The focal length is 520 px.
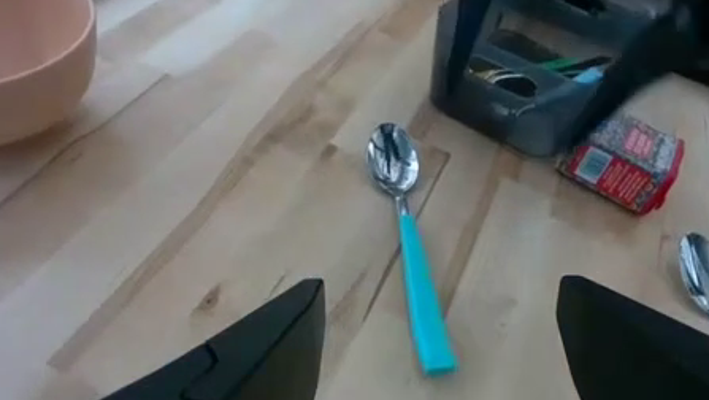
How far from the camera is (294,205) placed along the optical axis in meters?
0.354

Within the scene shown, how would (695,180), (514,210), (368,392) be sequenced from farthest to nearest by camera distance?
(695,180)
(514,210)
(368,392)

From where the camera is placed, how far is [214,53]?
453 mm

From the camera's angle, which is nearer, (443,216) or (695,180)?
(443,216)

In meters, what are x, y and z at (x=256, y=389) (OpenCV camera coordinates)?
(-0.013, 0.025, 0.069)

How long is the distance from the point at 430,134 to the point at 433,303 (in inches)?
6.54

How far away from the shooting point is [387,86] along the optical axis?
45.6 cm

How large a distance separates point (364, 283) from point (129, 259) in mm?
139

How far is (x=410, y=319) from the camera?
0.306m

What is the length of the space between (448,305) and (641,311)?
240 millimetres

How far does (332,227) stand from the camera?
0.346 metres

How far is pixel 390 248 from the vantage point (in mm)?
341

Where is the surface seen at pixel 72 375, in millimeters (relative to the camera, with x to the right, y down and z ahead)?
(-139, 87, 264)

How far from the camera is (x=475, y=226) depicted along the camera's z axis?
36.3cm

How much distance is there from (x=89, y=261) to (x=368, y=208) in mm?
173

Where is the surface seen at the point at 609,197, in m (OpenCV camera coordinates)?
(0.203, -0.002, 0.391)

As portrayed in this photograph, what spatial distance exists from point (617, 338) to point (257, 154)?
12.83 inches

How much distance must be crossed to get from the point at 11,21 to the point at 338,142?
0.241 meters

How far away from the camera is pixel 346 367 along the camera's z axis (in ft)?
0.928

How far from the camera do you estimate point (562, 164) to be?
0.401 meters

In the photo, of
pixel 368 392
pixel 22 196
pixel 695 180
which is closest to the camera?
pixel 368 392

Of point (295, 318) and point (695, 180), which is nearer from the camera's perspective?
point (295, 318)

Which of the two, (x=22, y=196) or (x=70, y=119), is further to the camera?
(x=70, y=119)
